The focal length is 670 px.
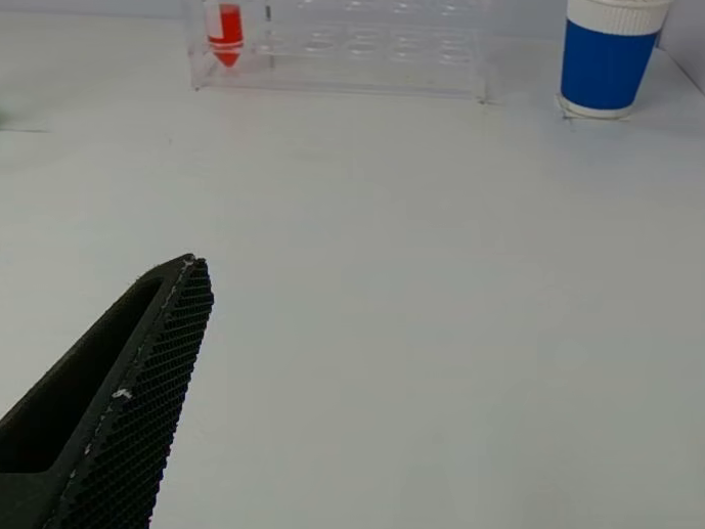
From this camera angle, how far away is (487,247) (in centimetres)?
37.2

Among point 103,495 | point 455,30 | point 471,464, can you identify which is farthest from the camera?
point 455,30

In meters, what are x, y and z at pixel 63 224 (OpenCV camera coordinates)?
(-0.160, -0.022, 0.389)

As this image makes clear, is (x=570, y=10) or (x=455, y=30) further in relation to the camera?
(x=455, y=30)

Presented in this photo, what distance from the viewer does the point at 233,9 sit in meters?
0.53

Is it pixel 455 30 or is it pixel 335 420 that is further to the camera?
pixel 455 30

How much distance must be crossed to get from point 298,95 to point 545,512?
39.7cm

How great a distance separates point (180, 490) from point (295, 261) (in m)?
0.15

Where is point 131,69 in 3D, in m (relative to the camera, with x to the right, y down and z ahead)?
(-0.183, -0.162, 0.582)

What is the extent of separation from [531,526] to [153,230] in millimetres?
259

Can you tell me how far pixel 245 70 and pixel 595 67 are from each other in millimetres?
276

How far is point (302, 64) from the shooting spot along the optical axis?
1.857 ft

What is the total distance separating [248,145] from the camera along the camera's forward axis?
0.47 meters

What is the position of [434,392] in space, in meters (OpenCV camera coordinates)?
(0.035, 0.055, 0.283)

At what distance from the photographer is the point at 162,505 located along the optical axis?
239 mm

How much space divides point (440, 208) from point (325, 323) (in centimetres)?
12.5

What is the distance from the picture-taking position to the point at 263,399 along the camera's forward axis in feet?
0.92

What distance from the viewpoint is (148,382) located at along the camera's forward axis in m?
0.10

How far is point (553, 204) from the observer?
0.41 meters

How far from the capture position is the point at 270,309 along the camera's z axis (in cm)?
32.8

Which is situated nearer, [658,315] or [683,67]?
[658,315]

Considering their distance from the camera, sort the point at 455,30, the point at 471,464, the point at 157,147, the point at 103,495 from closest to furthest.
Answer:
1. the point at 103,495
2. the point at 471,464
3. the point at 157,147
4. the point at 455,30

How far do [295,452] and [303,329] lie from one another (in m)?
0.07
